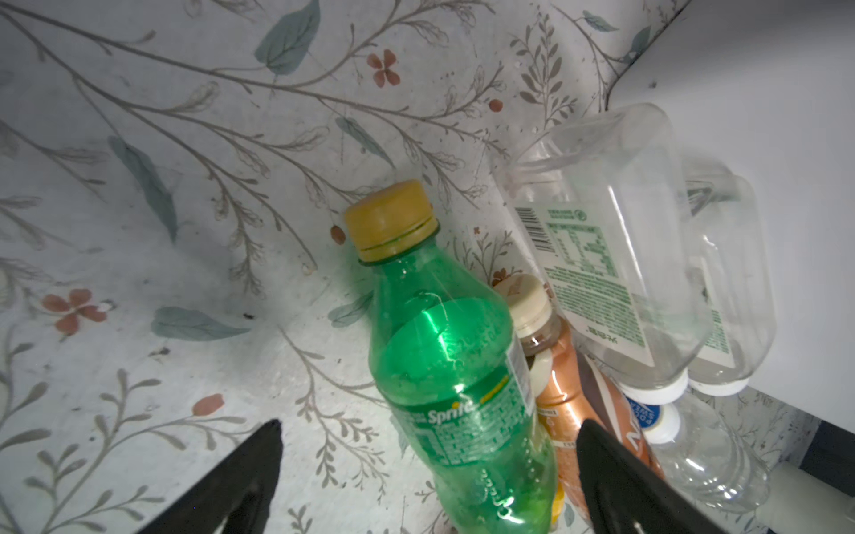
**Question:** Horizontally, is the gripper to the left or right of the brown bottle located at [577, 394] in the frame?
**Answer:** left

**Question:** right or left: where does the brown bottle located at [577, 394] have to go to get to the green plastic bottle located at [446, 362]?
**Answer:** left

